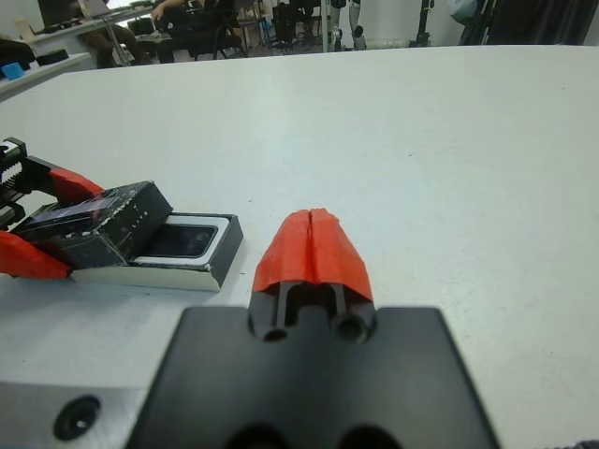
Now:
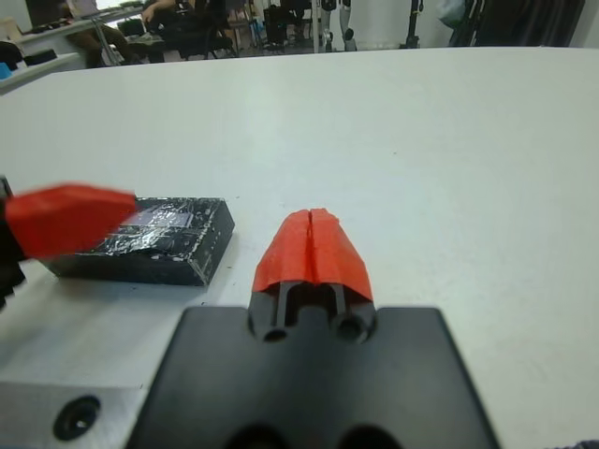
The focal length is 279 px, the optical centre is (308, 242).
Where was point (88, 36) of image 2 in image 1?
[99, 36]
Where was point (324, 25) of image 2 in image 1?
[333, 23]
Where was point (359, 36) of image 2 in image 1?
[369, 33]
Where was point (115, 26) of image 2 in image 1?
[126, 25]
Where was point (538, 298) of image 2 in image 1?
[548, 305]
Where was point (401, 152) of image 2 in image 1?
[410, 154]
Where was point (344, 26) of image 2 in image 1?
[354, 23]
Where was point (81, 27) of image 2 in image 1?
[93, 27]
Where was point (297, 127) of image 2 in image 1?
[305, 128]
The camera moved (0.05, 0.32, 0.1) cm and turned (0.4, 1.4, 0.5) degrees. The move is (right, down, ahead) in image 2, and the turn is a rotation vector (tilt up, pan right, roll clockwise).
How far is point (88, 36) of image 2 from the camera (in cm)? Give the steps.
Same point in image 1: (99, 36)
Lens distortion: too large to triangulate
Depth by eye ≈ 228.3 cm
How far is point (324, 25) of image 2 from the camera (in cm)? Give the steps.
Same point in image 1: (333, 23)
Lens distortion: small
Corrected for the turn = (333, 23) rotated by (-0.4, -1.4, -0.5) degrees = (324, 26)
Shift in y = 26 − 25 = 1 px, too small to triangulate
Depth by eye ≈ 257.8 cm
